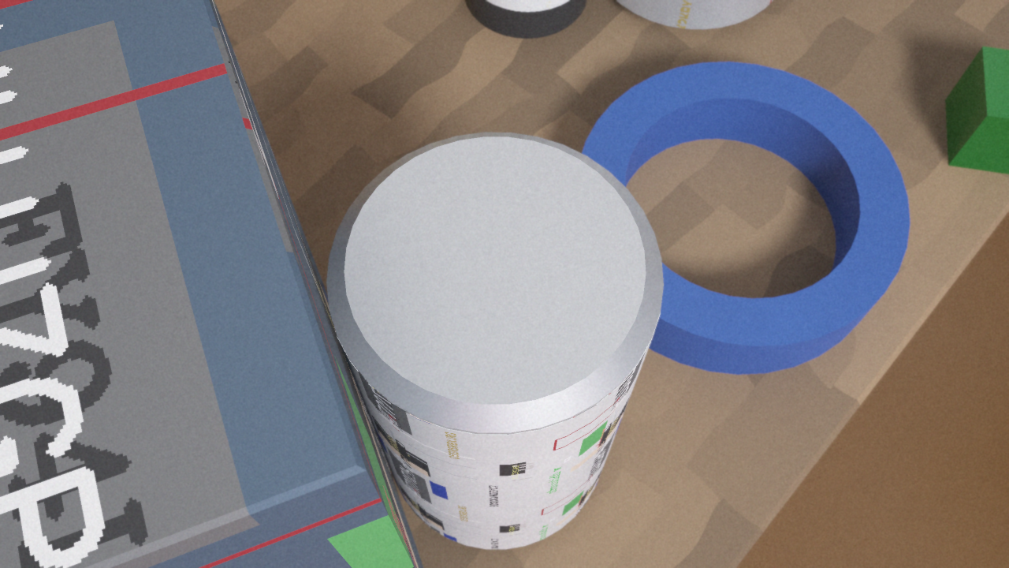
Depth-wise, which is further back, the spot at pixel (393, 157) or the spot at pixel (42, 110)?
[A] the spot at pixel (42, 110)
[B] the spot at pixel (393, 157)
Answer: B
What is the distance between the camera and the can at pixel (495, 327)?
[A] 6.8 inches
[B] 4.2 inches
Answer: A
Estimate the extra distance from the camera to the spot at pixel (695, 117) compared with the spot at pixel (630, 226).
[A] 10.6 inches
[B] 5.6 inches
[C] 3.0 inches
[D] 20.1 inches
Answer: B
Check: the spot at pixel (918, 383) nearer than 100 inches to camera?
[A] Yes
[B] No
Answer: A
